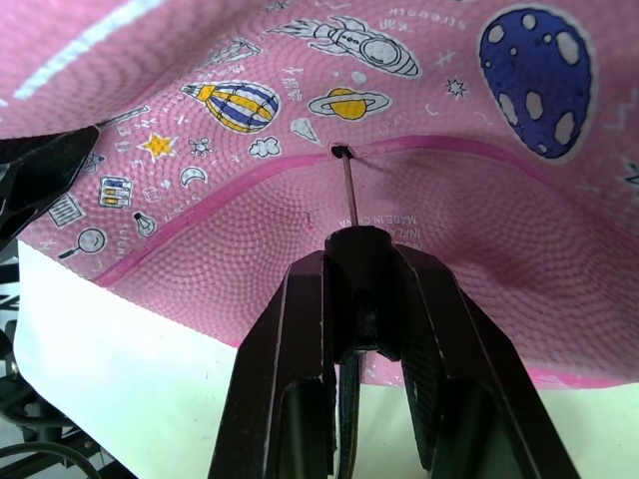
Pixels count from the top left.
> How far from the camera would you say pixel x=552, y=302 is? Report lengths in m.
0.091 m.
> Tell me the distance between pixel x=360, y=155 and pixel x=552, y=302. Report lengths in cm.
6.8 cm.
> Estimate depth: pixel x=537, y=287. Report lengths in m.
0.093 m.
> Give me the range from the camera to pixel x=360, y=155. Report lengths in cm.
12.5 cm.
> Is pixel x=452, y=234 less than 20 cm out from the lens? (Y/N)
Y.
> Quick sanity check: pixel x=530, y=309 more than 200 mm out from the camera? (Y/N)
N.
